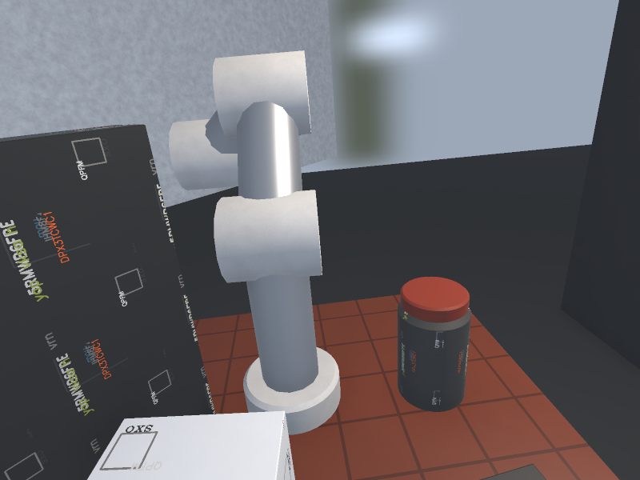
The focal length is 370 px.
**Question:** How far away from the viewer does pixel (210,269) sit?
A. 226.6cm B. 892.2cm C. 449.6cm D. 1770.6cm
**Answer:** A

**Question:** Please compute the straight-line distance between pixel (135,136) and the jar at (433,342).
A. 29.0cm B. 15.0cm
**Answer:** A

**Question:** Check whether the distance from the camera to pixel (295,371) is below 55cm.
A. No B. Yes
**Answer:** B

**Question:** Straight-line distance, pixel (12,200) to pixel (412,341)?
A. 14.2cm B. 68.6cm C. 31.3cm D. 150.8cm
**Answer:** C

**Question:** Please compare pixel (412,341) and pixel (135,136) and say which is nearer to the camera.
A. pixel (135,136) B. pixel (412,341)
**Answer:** A

**Question:** How far back from the lens is the jar at (433,342)?
A. 32.6cm B. 70.0cm C. 47.7cm D. 102.6cm
**Answer:** A

**Question:** How far off is pixel (164,390) from whoever took this picture?
A. 32.5cm B. 53.4cm
**Answer:** A

**Question:** Seen from the camera, which is farther off, pixel (12,200) or pixel (185,401)?
A. pixel (12,200) B. pixel (185,401)
**Answer:** B

